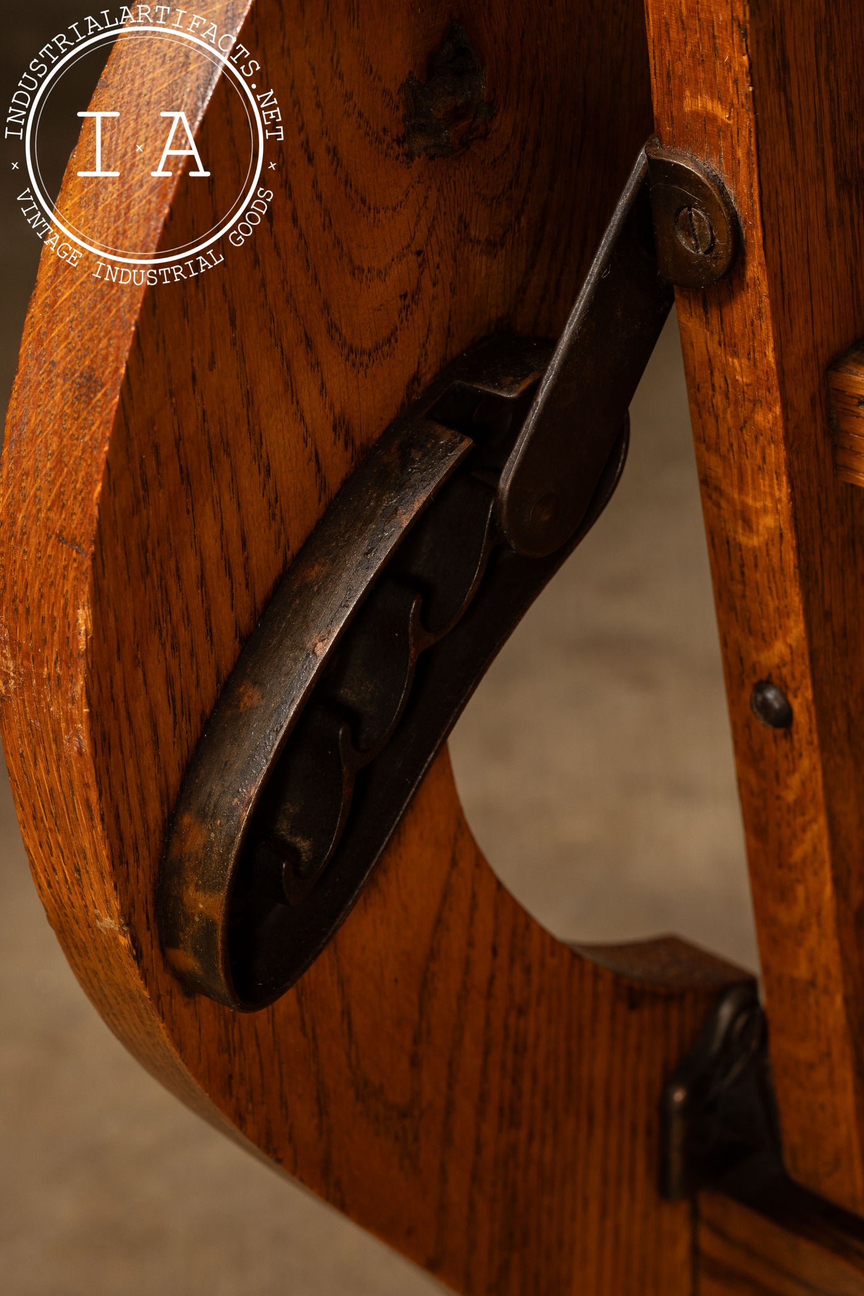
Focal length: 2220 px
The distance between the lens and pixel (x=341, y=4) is 41.0 centimetres.
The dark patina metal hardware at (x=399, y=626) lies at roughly 44.8 centimetres from the camera.
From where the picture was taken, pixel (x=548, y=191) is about 46.8 centimetres away.
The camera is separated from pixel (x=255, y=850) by 44.8 centimetres.
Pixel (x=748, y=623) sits 47.7 centimetres from the camera.
